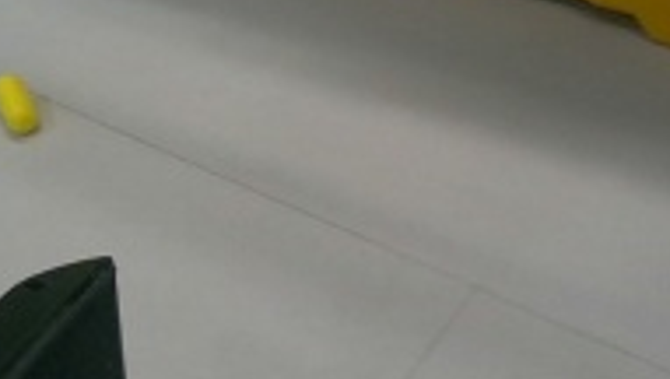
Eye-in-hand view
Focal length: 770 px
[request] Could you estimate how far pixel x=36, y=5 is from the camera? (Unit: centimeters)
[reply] 35.1 cm
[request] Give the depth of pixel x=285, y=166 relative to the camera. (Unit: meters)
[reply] 0.254 m
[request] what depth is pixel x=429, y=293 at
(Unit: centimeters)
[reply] 20.9 cm
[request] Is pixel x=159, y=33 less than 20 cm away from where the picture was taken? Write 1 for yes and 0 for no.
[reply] 0
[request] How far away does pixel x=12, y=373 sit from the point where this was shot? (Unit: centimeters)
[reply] 7.0 cm
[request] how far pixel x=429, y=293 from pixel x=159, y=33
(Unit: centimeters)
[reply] 17.7 cm
